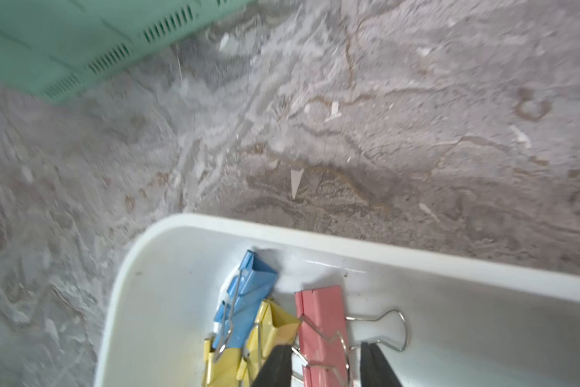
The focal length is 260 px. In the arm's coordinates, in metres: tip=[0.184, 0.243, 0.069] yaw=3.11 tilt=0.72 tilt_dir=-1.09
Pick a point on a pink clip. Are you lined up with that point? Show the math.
Pink clip: pixel (320, 313)
Spot straight below the gripper: (369, 320)
Error right in the picture ≈ -0.023 m
Error up in the picture ≈ 0.004 m
Picture right, in the arm's axes = (cos(yaw), sin(yaw)) = (cos(3.11), sin(3.11)) = (-1.000, 0.032)
Picture up, in the arm's axes = (-sin(yaw), cos(yaw)) = (-0.032, -1.000)
Move = error right · picture right + error up · picture up = -0.023 · (-1.000, 0.032) + 0.004 · (-0.032, -1.000) = (0.023, -0.005) m
Target = tip + move = (0.184, 0.243) + (0.023, -0.005) = (0.207, 0.238) m
Distance to move = √(0.023² + (-0.005)²) = 0.024 m
Lined up (within 0.02 m)? 0.024 ≥ 0.02, so no
